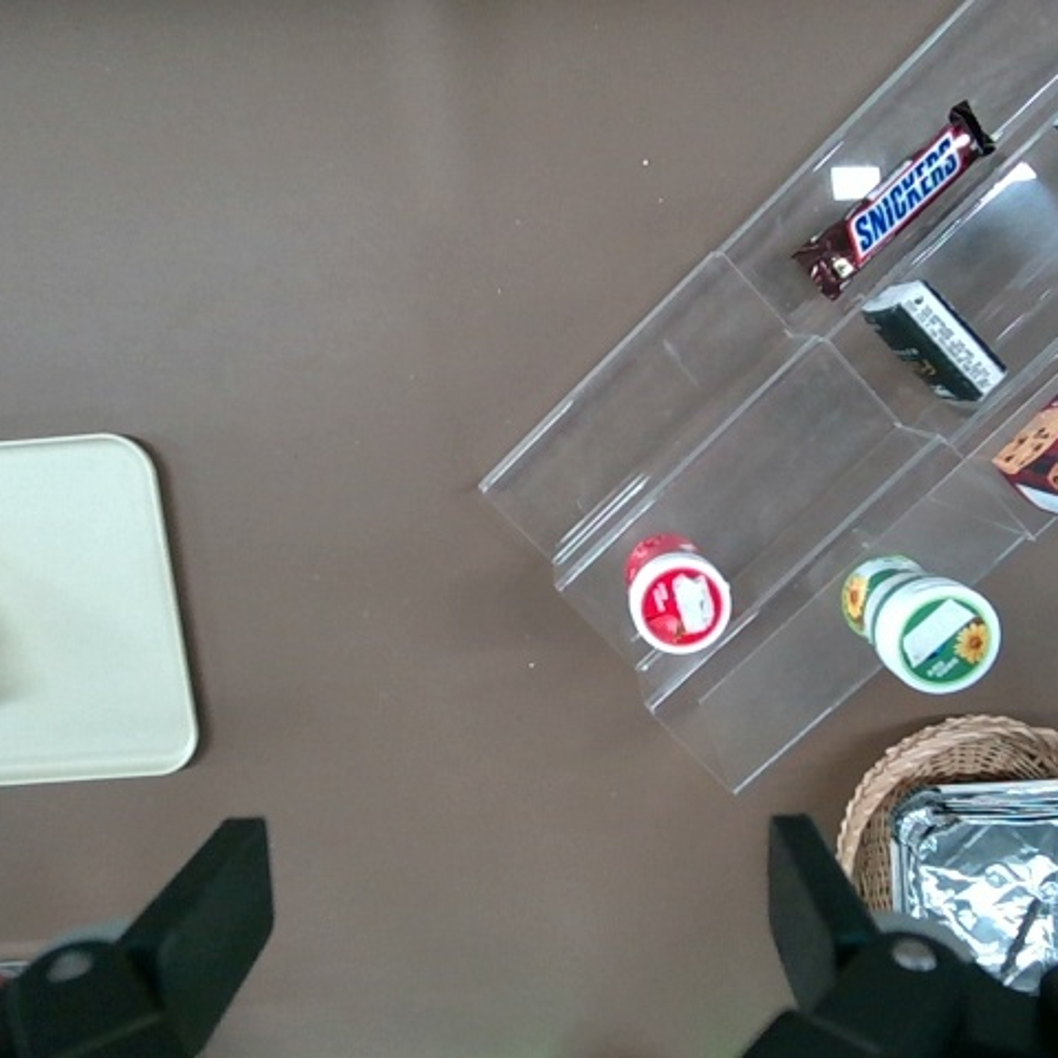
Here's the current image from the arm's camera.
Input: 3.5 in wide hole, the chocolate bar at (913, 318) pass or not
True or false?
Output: true
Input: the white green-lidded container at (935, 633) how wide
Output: 1.9 in
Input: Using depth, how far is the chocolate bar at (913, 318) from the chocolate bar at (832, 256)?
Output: 3.0 in
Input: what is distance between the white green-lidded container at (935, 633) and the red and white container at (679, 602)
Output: 4.6 in
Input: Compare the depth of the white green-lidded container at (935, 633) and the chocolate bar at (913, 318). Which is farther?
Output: the chocolate bar
